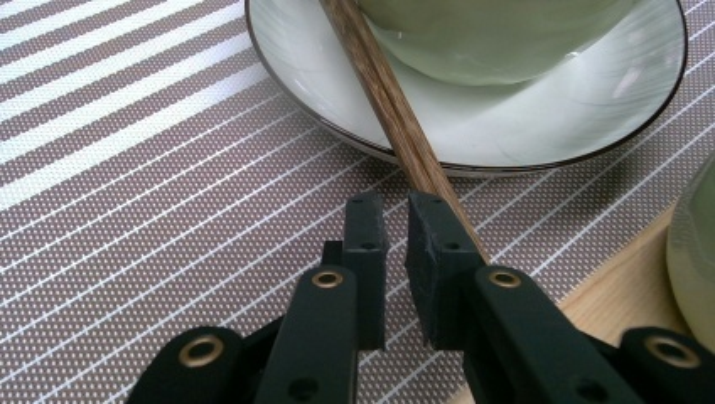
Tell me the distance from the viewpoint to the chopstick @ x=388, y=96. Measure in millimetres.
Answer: Roughly 117 millimetres
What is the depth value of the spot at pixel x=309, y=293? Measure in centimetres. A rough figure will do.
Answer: Roughly 7 centimetres
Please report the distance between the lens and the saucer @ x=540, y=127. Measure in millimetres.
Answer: Roughly 152 millimetres
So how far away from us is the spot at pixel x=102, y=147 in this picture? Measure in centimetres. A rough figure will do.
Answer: Roughly 16 centimetres
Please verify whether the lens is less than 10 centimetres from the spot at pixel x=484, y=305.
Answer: Yes
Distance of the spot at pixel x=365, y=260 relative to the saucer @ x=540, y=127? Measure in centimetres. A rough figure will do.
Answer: Roughly 11 centimetres
